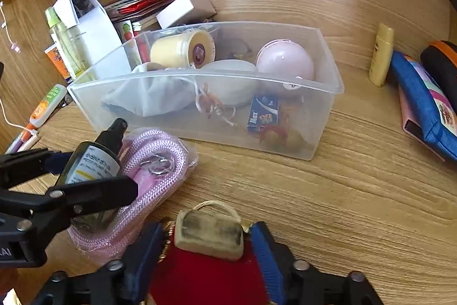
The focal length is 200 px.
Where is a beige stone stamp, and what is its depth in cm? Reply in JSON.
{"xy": [210, 235], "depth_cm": 11.2}
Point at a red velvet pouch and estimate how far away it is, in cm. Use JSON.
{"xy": [210, 299], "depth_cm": 10.4}
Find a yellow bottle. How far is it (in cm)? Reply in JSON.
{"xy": [62, 42], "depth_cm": 24.3}
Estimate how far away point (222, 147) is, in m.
0.178
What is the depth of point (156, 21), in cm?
25.7
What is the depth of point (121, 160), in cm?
15.4
